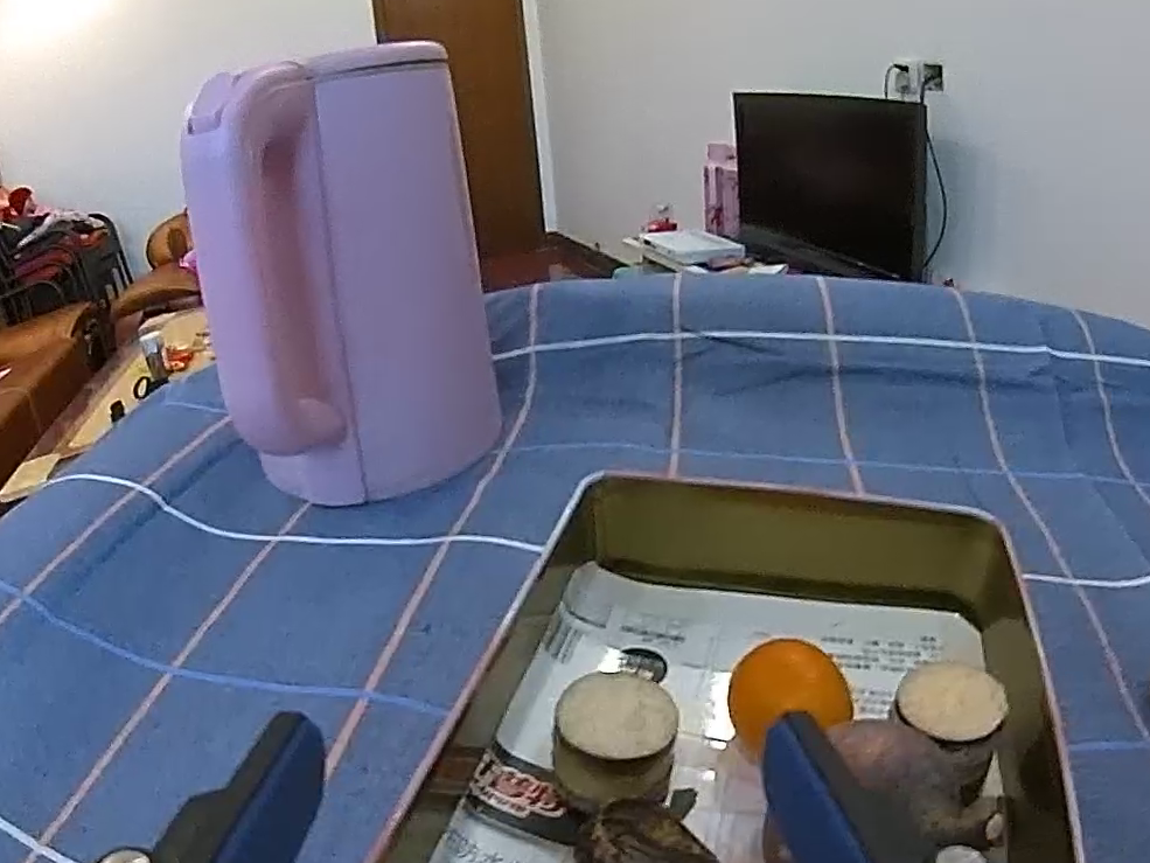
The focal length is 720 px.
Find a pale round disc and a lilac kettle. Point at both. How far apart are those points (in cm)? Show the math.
Pale round disc: pixel (615, 715), depth ≈ 17.9 cm
Lilac kettle: pixel (323, 172), depth ≈ 25.9 cm
Offset in the image plane ≈ 22.5 cm
Depth offset = 25.9 - 17.9 = 8.0 cm
Total distance = √(offset in the image plane² + depth offset²) = √(22.5² + 8.0²) = 23.9 cm
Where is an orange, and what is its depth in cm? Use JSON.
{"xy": [778, 677], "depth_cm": 18.4}
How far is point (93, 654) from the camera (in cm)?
24.7
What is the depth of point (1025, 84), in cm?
100.9
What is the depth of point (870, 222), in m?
1.478
